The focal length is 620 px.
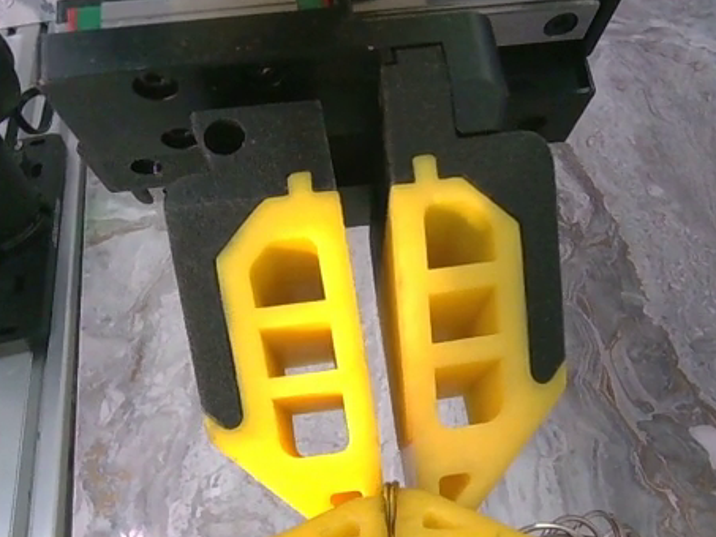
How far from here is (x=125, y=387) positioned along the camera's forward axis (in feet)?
1.06

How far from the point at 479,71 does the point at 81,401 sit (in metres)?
0.29

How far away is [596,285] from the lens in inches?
13.60

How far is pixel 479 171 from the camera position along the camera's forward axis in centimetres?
9.7

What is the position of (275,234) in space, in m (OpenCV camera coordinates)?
(-0.012, -0.005, 0.094)

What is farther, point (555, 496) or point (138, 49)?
point (555, 496)

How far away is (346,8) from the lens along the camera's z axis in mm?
103

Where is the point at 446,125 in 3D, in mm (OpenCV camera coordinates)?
(14, -22, 97)

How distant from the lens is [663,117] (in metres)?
0.45

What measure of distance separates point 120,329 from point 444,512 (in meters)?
0.31

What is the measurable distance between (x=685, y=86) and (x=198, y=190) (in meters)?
0.48

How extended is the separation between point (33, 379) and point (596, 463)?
29.1cm

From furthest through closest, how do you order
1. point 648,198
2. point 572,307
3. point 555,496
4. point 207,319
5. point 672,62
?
point 672,62 → point 648,198 → point 572,307 → point 555,496 → point 207,319

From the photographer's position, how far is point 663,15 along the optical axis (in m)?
0.55

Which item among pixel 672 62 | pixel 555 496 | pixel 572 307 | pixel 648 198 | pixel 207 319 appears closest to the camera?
pixel 207 319

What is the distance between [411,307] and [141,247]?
33.3 centimetres

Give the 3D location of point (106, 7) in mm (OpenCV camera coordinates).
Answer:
(-42, -44, 107)

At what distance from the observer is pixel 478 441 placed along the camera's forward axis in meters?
0.10

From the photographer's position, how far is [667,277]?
345 millimetres

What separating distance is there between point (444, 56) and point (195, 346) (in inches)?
2.36

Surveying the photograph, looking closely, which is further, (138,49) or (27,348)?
(27,348)

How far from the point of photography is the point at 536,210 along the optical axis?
0.318ft
